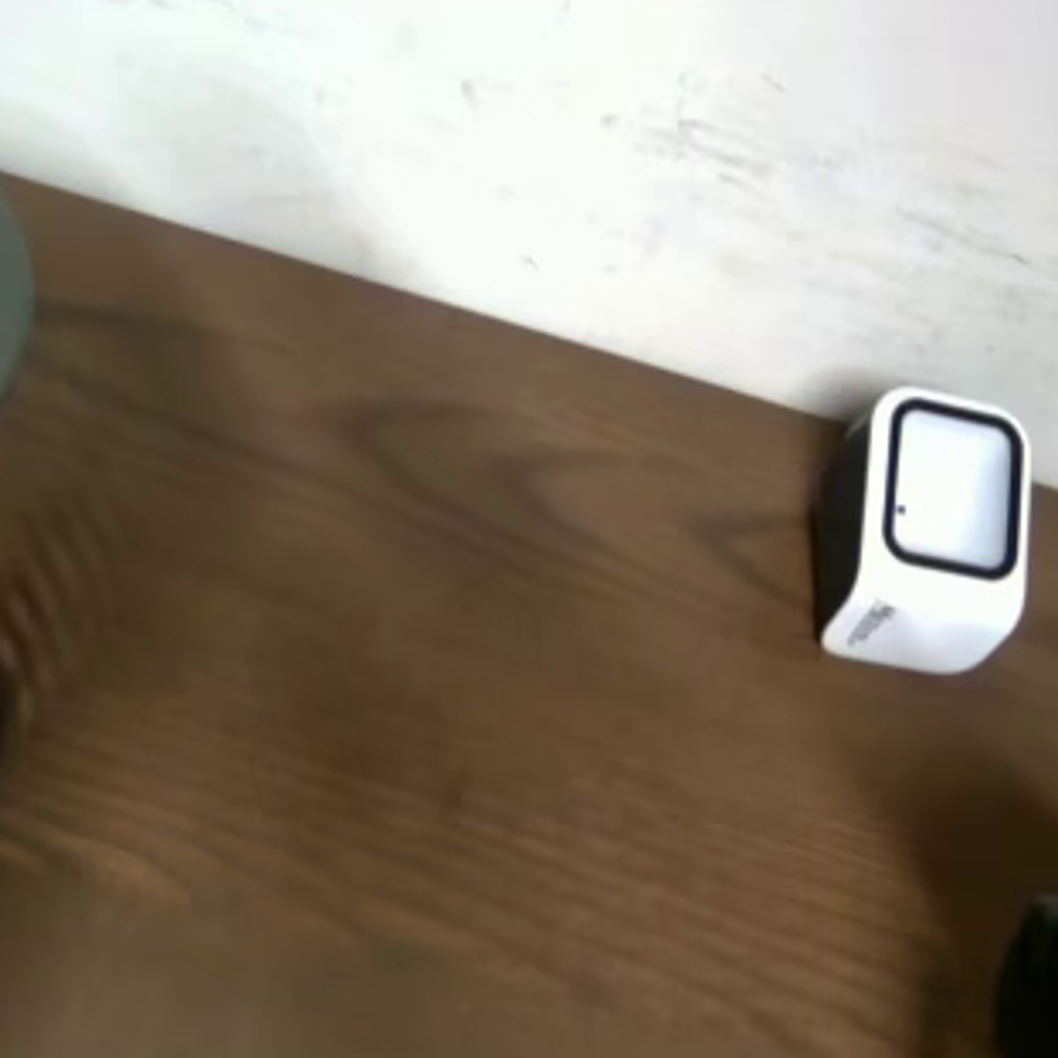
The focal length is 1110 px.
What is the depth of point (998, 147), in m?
0.488
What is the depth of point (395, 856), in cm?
47.3
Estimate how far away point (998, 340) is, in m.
0.578
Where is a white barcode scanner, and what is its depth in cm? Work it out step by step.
Pixel: (930, 466)
Edges: (907, 666), (938, 393)
Apparent size = √((938 - 907)² + (666 - 393)²) = 275 px
True size ≈ 13.8 cm
Depth = focal length × true size / apparent size = 1110 × 13.8 / 275 = 55.7 cm
